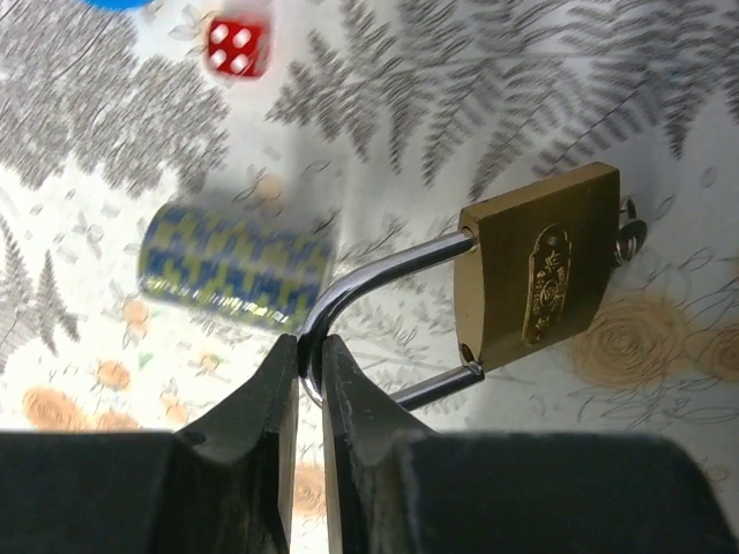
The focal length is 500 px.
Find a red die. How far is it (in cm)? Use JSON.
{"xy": [238, 37], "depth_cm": 16.0}
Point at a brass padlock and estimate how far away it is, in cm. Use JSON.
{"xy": [537, 245], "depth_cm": 14.0}
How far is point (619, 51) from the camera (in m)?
0.15
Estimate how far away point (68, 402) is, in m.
0.28
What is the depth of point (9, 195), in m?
0.23
